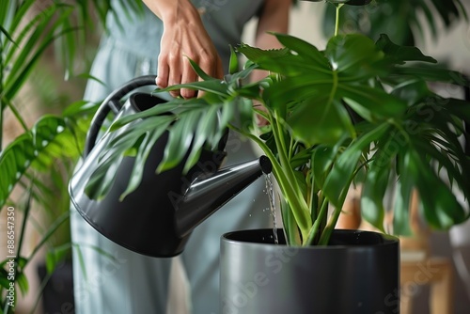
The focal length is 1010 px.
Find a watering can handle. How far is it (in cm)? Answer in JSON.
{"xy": [114, 107], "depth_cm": 164.8}
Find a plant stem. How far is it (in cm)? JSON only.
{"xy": [337, 19], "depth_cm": 145.5}
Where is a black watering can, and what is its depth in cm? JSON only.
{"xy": [157, 192], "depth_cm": 145.9}
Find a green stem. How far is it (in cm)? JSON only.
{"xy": [317, 223], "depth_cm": 139.0}
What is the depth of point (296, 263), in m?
1.279
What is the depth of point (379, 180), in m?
1.244
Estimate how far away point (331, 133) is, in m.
1.137
